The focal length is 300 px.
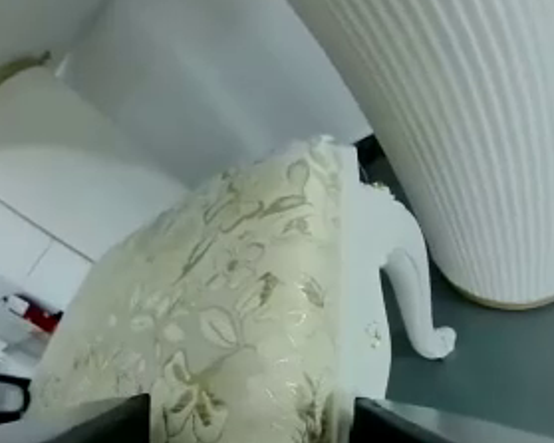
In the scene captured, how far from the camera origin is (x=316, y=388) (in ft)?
0.26

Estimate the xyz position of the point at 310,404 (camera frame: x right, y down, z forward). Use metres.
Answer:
(0.010, 0.051, 0.075)

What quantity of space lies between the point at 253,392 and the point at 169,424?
0.04 metres

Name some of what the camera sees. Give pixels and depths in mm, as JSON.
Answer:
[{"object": "cushion", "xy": [247, 332], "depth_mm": 92}]

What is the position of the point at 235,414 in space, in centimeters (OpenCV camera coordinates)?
(-1.2, 5.6, 7.6)

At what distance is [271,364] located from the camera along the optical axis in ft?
0.27

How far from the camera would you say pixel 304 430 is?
71 millimetres

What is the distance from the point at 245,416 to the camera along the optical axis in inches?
2.97

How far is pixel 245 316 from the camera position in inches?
3.75

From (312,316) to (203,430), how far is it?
0.166ft

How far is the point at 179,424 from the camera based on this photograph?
0.08 metres

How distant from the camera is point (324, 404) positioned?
76mm

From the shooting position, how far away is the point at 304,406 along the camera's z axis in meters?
0.07
